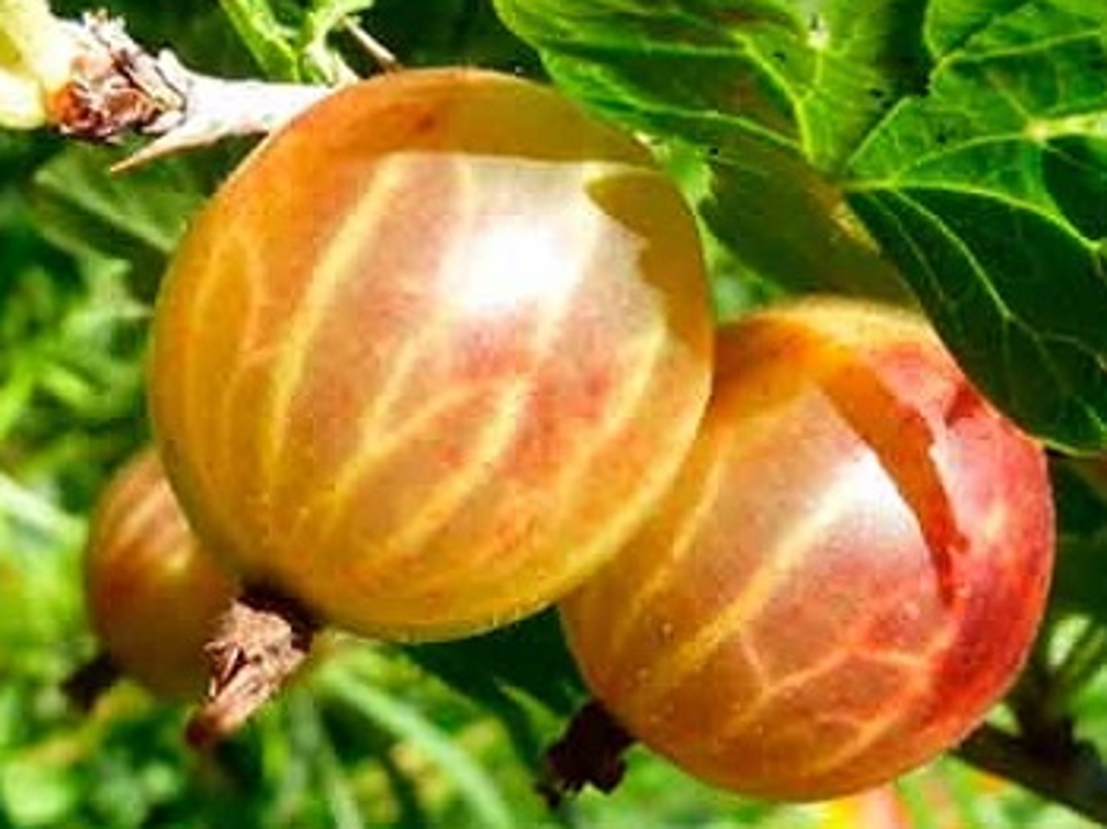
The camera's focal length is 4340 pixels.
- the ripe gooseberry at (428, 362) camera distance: 14.6cm
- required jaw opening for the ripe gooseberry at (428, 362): 1.8cm
